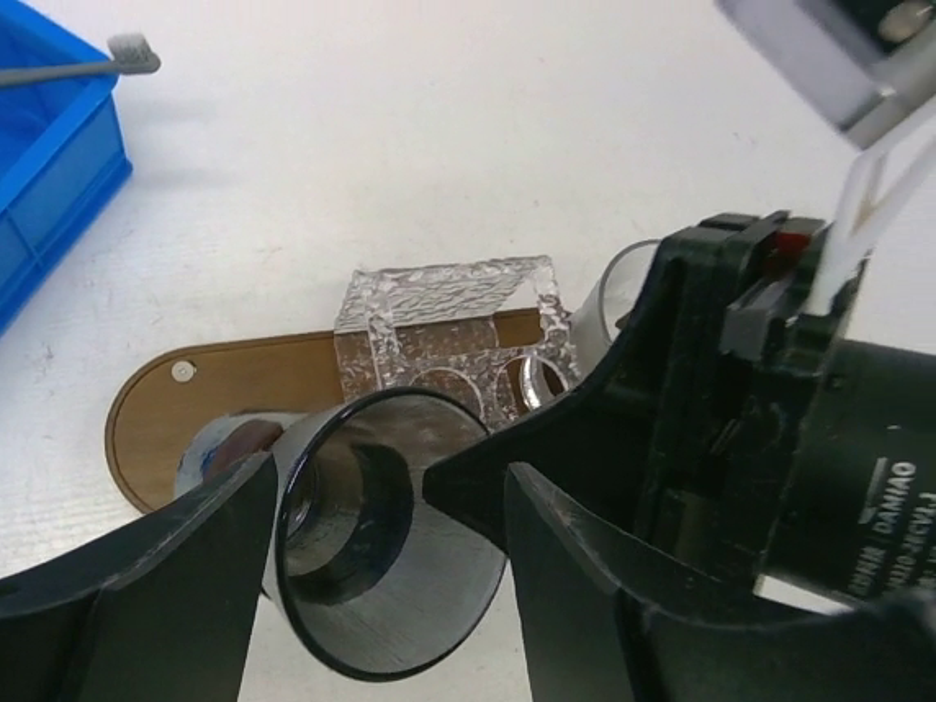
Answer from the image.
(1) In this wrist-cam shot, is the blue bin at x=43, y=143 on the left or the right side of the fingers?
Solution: Left.
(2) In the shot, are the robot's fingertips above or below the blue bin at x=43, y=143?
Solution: Below.
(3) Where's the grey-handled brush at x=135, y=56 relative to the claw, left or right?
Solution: Left.
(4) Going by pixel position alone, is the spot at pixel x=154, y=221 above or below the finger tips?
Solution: Above.
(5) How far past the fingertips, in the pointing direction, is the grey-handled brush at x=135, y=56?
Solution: Roughly 22.7 centimetres.
